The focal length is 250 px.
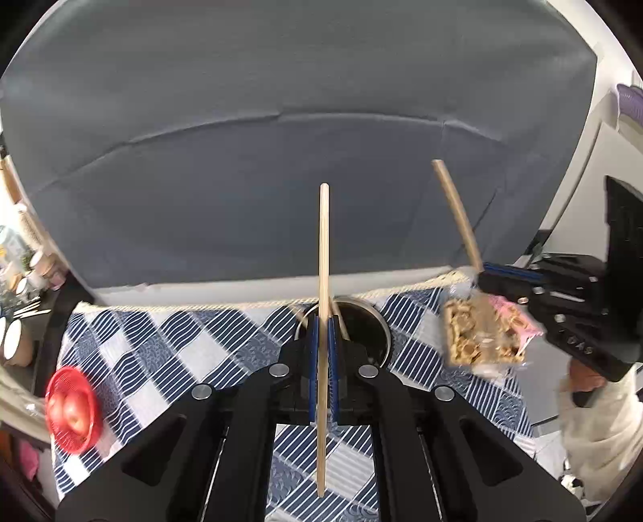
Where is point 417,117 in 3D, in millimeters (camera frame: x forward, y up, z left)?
(256, 180, -122)

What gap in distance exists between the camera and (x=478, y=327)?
37.5cm

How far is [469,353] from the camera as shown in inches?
13.49

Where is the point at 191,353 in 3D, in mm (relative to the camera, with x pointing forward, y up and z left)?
(371, -161, 225)

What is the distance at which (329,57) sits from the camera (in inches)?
7.88

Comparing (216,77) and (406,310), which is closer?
(216,77)

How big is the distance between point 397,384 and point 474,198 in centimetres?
40.5

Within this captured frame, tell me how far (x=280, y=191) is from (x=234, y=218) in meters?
0.09

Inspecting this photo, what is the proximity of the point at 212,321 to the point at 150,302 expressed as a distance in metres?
0.17

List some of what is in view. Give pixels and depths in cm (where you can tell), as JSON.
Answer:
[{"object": "round metal holder", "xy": [370, 321], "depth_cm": 27.1}, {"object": "checked tablecloth", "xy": [169, 353], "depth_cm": 36.3}, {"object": "grey backdrop", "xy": [281, 161], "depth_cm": 29.4}, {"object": "red basket", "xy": [72, 410]}]

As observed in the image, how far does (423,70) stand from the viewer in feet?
0.69

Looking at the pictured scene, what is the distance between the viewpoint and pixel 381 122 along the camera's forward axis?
0.26 metres

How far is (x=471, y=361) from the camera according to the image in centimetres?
34.0

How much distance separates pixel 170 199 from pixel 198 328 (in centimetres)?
23.3

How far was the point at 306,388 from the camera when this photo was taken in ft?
0.24

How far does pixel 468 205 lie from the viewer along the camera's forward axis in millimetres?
371

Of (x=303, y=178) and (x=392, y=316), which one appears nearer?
(x=303, y=178)

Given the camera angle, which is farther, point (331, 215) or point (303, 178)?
point (331, 215)
